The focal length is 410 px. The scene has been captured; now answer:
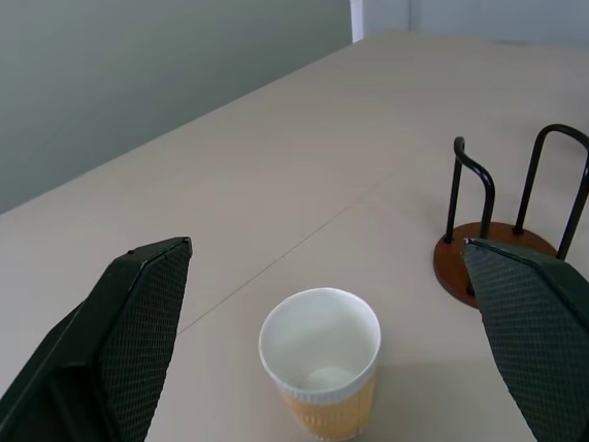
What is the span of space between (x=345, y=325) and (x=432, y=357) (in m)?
0.096

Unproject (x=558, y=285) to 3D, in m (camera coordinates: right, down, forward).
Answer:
(0.046, 0.011, 0.072)

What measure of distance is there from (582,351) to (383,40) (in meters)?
0.984

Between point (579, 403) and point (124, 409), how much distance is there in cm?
7.3

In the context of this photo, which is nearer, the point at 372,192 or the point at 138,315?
the point at 138,315

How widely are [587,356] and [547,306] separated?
1.1 centimetres

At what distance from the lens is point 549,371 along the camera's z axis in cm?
7.2

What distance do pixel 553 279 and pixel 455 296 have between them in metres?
0.298

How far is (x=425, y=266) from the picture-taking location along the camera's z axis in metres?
0.391

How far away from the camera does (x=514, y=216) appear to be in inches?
16.52

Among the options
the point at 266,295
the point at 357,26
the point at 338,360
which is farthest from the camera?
the point at 357,26

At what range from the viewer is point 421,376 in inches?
12.03

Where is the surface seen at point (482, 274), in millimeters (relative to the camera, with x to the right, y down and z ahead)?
(44, 13, 98)

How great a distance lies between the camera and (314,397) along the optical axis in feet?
0.741

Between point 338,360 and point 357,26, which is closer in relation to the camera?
point 338,360

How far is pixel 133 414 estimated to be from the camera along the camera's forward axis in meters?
0.069

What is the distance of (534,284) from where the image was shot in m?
0.076

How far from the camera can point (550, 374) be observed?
0.071 m

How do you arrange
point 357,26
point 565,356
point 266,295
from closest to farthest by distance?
point 565,356 → point 266,295 → point 357,26

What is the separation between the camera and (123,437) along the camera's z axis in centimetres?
6.6

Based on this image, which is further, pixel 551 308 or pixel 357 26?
pixel 357 26

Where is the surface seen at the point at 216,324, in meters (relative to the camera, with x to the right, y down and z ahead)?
(-0.073, 0.097, 0.379)

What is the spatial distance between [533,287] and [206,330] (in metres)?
0.335
